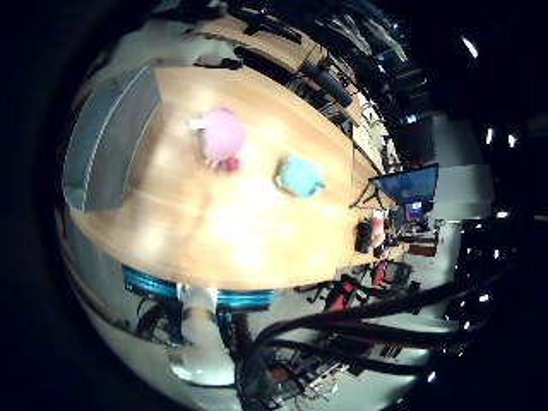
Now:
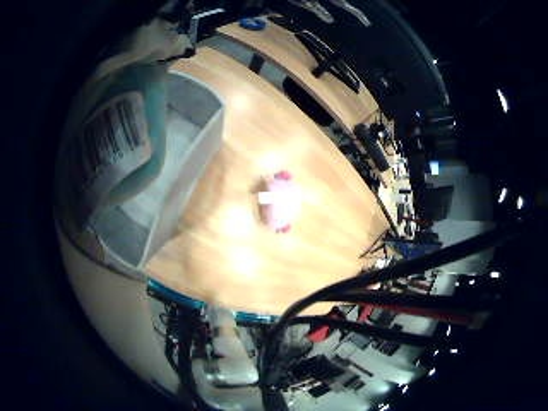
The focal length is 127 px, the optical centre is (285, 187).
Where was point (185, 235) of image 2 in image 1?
[134, 196]
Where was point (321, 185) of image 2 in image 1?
[273, 123]
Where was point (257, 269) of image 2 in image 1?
[215, 225]
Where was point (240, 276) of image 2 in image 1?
[196, 237]
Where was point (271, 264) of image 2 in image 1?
[230, 217]
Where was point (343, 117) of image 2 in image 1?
[284, 59]
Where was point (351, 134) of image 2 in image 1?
[298, 72]
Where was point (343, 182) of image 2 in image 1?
[302, 120]
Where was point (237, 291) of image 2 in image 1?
[199, 260]
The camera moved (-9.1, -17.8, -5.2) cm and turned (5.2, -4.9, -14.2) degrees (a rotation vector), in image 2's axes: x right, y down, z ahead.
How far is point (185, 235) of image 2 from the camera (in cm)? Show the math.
In image 1: (134, 196)
Lens distortion: too large to triangulate
Estimated depth ≈ 27.2 cm
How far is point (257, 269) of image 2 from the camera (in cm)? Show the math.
In image 1: (215, 225)
Lens distortion: too large to triangulate
Estimated depth ≈ 35.9 cm
